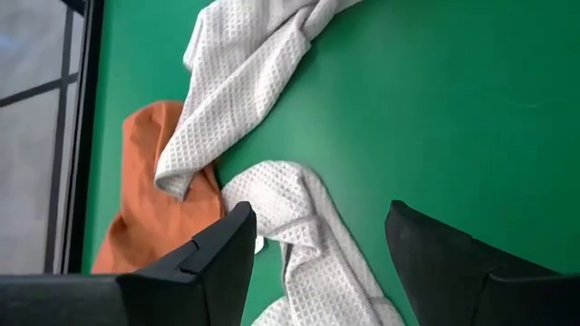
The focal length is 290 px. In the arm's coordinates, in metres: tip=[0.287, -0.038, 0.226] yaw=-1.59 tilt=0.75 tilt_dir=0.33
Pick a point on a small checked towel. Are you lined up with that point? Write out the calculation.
Small checked towel: at (299, 236)
Spot straight below the gripper: (369, 251)
Gap right in the image ≈ -0.063 m
Gap up in the image ≈ 0.014 m
Image right, in the arm's axes = (cos(yaw), sin(yaw)) = (cos(-1.59), sin(-1.59)) = (-0.019, -1.000)
Image up, in the arm's axes = (-sin(yaw), cos(yaw)) = (1.000, -0.019)
Move = gap right × image right + gap up × image up = -0.063 × (-0.019, -1.000) + 0.014 × (1.000, -0.019) = (0.015, 0.063) m
New position = tip + move = (0.287, -0.038) + (0.015, 0.063) = (0.302, 0.025) m
Distance to move = √(0.015² + 0.063²) = 0.065 m
Lined up (within 0.02 m)? 0.065 ≥ 0.02, so no
